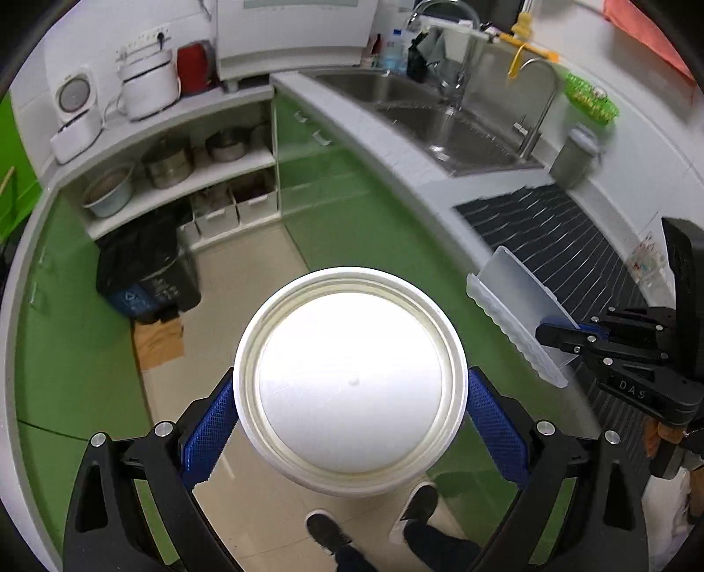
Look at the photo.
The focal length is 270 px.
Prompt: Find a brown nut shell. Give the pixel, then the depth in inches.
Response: No brown nut shell in view, so I can't say.

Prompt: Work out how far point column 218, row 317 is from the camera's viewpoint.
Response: ~43.0 inches.

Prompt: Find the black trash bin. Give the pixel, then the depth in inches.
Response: column 148, row 269, 30.3 inches

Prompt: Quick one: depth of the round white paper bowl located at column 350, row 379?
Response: ~4.0 inches.

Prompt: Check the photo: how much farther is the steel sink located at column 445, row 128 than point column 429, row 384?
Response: ~21.7 inches.

